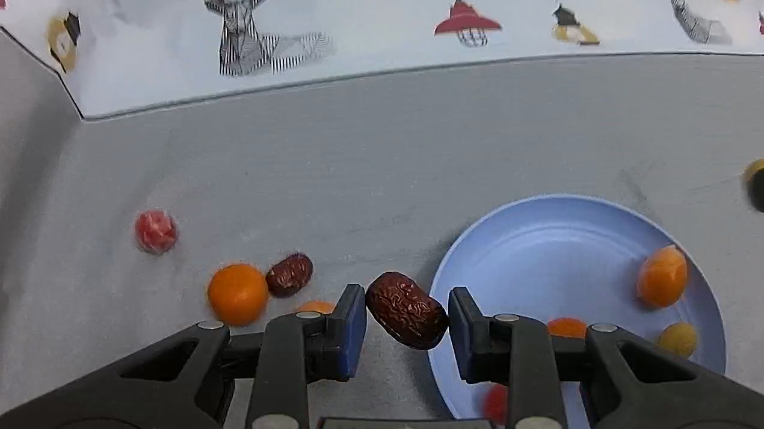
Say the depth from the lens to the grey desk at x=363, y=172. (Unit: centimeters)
Approximately 34.7 centimeters.

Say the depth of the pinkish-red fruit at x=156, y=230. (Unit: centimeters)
Approximately 26.9 centimeters.

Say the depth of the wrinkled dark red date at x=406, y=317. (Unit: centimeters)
Approximately 14.4 centimeters.

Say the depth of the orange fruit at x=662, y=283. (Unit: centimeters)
Approximately 25.4 centimeters.

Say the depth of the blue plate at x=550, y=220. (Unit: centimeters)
Approximately 30.3 centimeters.

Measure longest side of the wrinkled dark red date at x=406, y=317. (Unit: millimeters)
Best guess, 32 millimeters.

